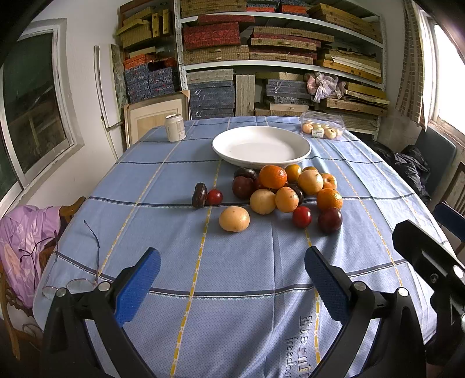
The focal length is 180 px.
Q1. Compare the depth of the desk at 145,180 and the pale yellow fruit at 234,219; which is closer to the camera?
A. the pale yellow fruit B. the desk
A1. A

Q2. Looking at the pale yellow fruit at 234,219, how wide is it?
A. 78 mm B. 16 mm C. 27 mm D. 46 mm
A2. D

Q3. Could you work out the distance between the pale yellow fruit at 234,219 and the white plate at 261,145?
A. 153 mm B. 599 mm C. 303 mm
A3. C

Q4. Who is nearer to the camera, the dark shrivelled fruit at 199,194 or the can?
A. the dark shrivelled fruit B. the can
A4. A

